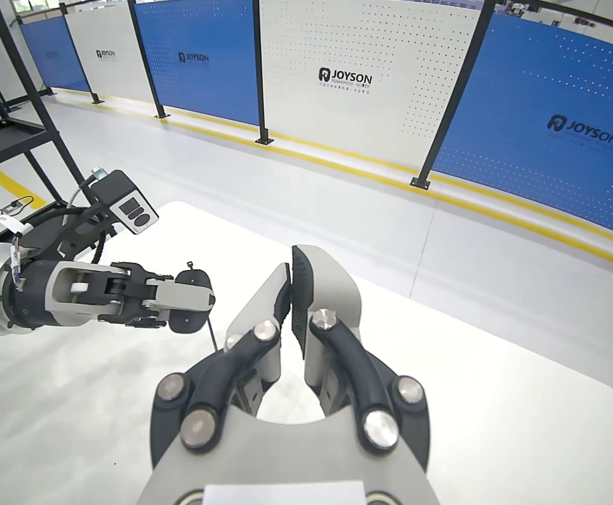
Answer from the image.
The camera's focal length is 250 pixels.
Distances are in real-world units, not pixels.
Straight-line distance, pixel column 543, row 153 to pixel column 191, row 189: 186.5 centimeters.
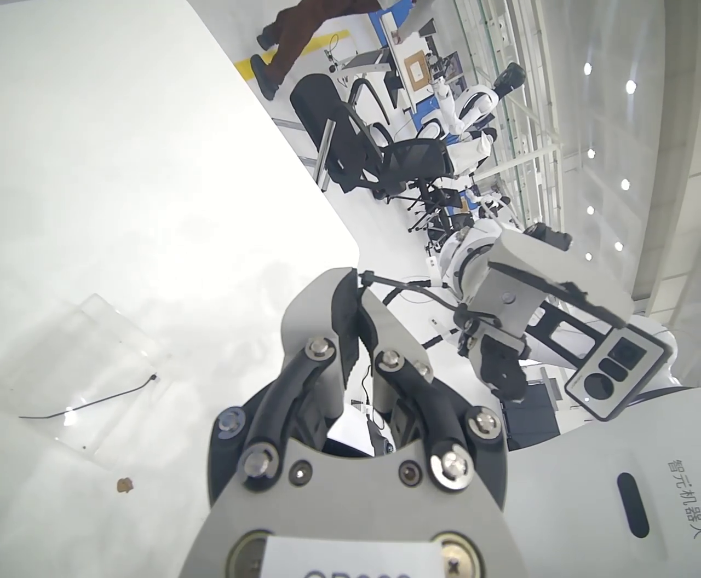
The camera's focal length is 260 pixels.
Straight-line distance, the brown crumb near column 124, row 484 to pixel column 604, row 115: 635.5 centimeters.
